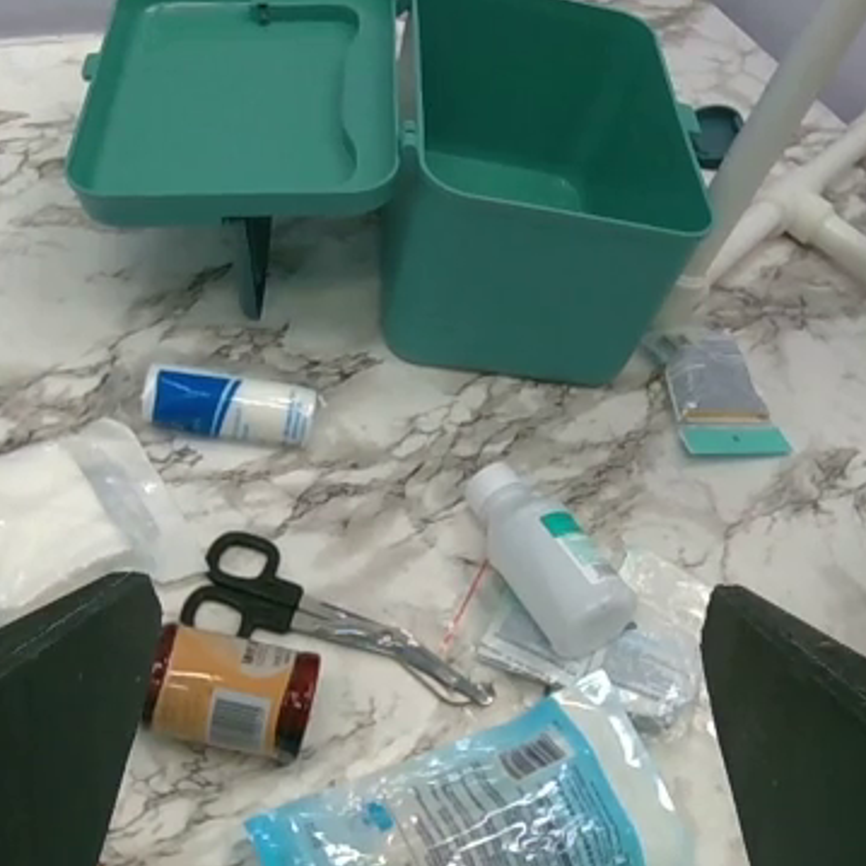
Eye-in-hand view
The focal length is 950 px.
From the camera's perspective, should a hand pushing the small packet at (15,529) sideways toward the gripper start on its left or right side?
left
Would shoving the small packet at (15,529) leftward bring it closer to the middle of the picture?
no
